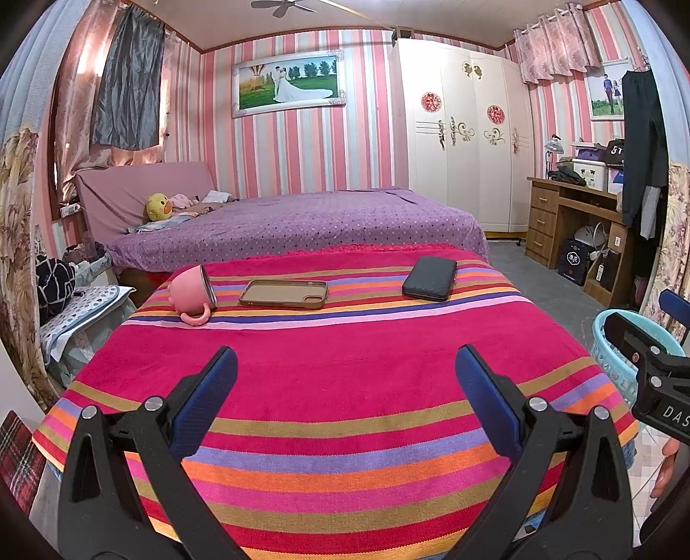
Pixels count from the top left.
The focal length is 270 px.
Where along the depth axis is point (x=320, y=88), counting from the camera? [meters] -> Roughly 2.514 m.
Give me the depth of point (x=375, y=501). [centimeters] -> 13.9 cm, roughly.
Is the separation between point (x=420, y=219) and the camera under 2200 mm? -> yes
